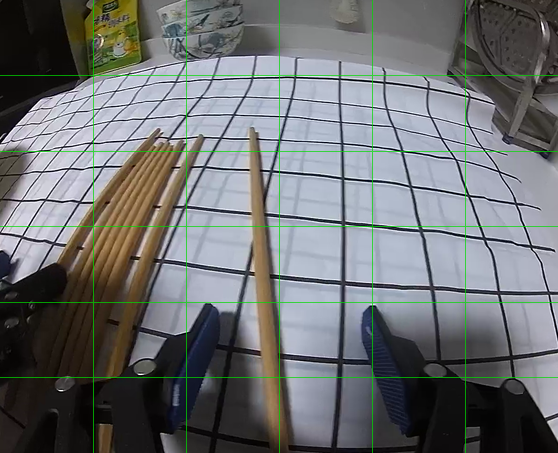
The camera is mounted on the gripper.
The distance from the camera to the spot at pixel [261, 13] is 37 cm.
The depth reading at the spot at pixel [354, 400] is 10 cm.
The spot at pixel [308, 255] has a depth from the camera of 14 cm.
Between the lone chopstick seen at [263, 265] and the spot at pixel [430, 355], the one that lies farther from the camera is the lone chopstick seen at [263, 265].
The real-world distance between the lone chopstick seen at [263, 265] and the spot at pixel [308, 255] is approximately 2 cm.
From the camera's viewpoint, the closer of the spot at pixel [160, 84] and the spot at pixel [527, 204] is the spot at pixel [527, 204].
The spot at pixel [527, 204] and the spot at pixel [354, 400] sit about 20 cm from each other.
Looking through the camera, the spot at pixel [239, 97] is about 26 cm away.
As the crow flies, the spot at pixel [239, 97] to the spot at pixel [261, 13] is 24 cm.
